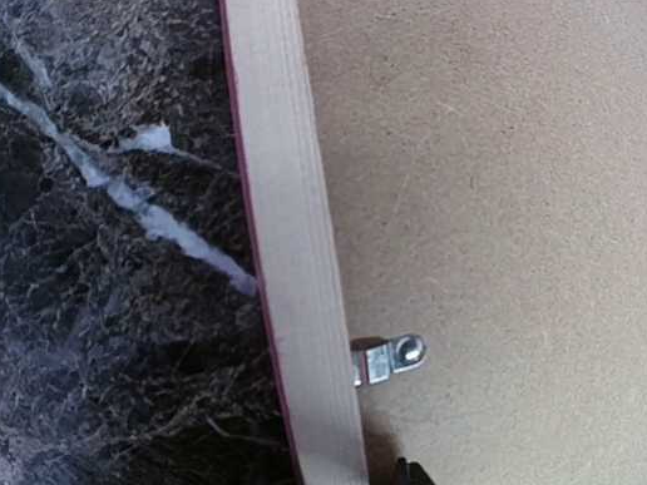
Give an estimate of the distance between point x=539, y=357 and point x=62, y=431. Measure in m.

0.133

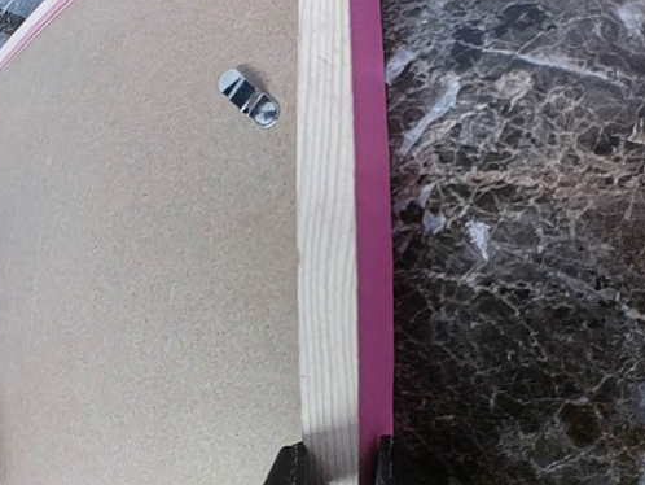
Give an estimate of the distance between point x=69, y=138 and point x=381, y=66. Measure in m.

0.139

